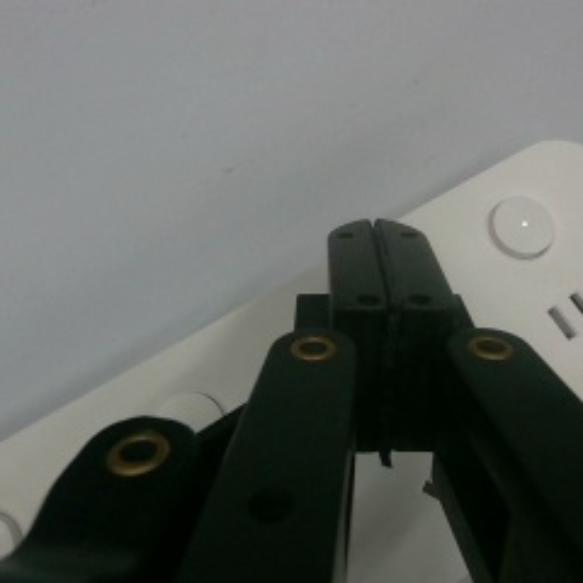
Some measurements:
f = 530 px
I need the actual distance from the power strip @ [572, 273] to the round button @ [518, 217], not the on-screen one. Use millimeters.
approximately 18 millimeters
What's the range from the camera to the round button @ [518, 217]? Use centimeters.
approximately 12.2 centimeters
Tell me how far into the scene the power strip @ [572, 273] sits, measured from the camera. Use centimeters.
approximately 12.0 centimeters
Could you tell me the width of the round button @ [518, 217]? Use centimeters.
approximately 1.4 centimeters
